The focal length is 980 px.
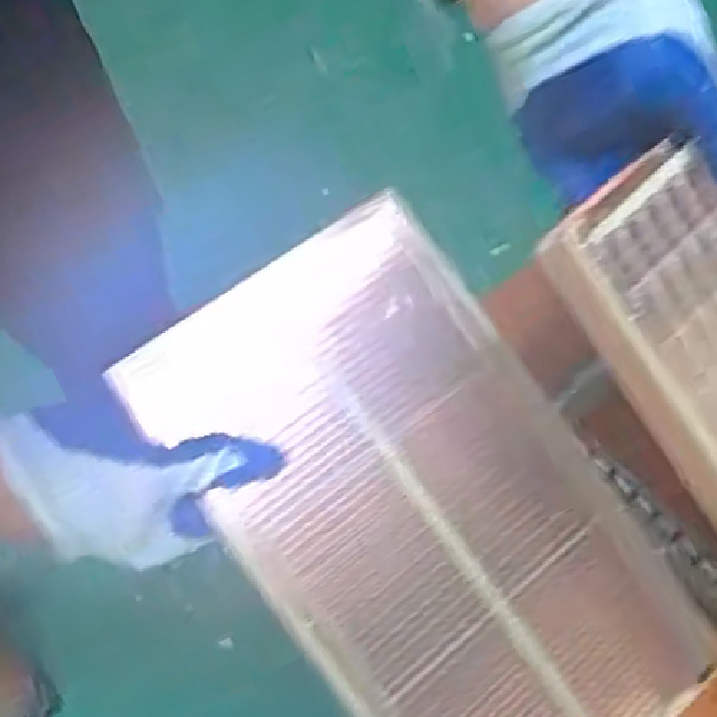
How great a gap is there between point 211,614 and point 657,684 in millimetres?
767

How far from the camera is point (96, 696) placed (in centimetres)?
117.6

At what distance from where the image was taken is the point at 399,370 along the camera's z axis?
1.875 feet

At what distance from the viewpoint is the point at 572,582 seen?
0.56m

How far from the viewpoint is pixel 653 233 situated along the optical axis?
0.46m

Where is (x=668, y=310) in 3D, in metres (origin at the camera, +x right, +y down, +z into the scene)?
(0.145, -0.021, 0.457)

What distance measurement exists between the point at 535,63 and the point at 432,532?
25.6cm

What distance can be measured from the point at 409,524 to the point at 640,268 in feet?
0.65

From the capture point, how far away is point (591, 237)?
44.6 cm

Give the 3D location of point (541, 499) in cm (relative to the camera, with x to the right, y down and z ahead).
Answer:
(10.7, 8.4, 56.9)

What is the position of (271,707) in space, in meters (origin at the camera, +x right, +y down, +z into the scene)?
(-0.106, 0.433, 1.192)

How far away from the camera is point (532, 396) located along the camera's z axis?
591 mm

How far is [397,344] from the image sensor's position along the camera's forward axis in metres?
0.57

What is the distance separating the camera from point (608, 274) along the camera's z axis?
1.458 feet

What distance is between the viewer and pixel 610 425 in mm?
623
